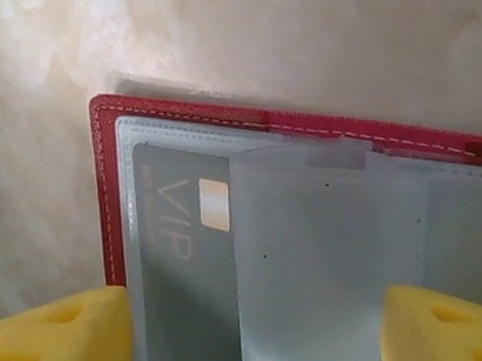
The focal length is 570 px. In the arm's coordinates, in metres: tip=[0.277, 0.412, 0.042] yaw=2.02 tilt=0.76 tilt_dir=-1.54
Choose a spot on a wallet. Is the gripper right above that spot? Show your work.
Wallet: pixel (260, 227)
Where the gripper would land: (304, 283)
Error right in the image ≈ -0.009 m
Error up in the image ≈ 0.009 m
Image right, in the arm's axes = (cos(yaw), sin(yaw)) = (cos(2.02), sin(2.02)) = (-0.434, 0.901)
Image up, in the arm's axes = (-sin(yaw), cos(yaw)) = (-0.901, -0.434)
Move = error right × image right + error up × image up = -0.009 × (-0.434, 0.901) + 0.009 × (-0.901, -0.434) = (-0.004, -0.012) m
Target = tip + move = (0.277, 0.412) + (-0.004, -0.012) = (0.273, 0.400) m
Distance to move = √((-0.004)² + (-0.012)²) = 0.013 m
Lined up (within 0.02 m)? 0.013 < 0.02, so yes
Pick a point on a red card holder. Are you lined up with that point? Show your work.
Red card holder: pixel (426, 143)
Where the gripper would land: (304, 283)
Error right in the image ≈ 0.016 m
Error up in the image ≈ 0.027 m
Image right, in the arm's axes = (cos(yaw), sin(yaw)) = (cos(2.02), sin(2.02)) = (-0.434, 0.901)
Image up, in the arm's axes = (-sin(yaw), cos(yaw)) = (-0.901, -0.434)
Move = error right × image right + error up × image up = 0.016 × (-0.434, 0.901) + 0.027 × (-0.901, -0.434) = (-0.031, 0.003) m
Target = tip + move = (0.277, 0.412) + (-0.031, 0.003) = (0.246, 0.415) m
Distance to move = √((-0.031)² + 0.003²) = 0.031 m
Lined up (within 0.02 m)? 0.031 ≥ 0.02, so no
